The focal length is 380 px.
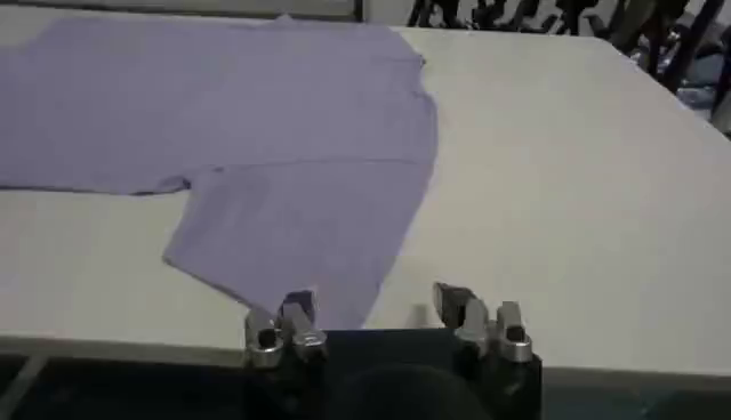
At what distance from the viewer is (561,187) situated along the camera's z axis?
0.351 meters

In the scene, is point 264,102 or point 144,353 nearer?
point 144,353

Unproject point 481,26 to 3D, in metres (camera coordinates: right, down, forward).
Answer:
(0.329, -0.563, 1.113)

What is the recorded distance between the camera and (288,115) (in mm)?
419

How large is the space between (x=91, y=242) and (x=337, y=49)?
419 mm

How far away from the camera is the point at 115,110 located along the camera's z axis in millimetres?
415

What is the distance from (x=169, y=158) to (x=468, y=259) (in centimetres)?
28.6

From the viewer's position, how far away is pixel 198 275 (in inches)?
10.35

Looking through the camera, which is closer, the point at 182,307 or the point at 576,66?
the point at 182,307

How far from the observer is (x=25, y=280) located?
0.845ft

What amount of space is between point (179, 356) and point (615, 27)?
1353 mm

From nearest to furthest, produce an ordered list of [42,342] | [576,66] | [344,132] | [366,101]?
[42,342]
[344,132]
[366,101]
[576,66]

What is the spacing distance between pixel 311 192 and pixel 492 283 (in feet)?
0.539

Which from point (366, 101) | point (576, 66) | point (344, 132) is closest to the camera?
point (344, 132)

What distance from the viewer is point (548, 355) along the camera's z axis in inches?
9.12

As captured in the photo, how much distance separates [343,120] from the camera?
416mm

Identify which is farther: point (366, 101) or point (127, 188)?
point (366, 101)

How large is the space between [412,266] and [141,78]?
0.431 meters

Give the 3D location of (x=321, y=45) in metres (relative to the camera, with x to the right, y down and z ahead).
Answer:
(-0.074, -0.260, 0.570)

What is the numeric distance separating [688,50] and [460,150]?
1.180 meters

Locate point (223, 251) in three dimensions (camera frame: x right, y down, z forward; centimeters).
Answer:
(-10.8, 2.5, 27.8)

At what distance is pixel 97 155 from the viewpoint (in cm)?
35.2

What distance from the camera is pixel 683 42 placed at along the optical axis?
1.105 m
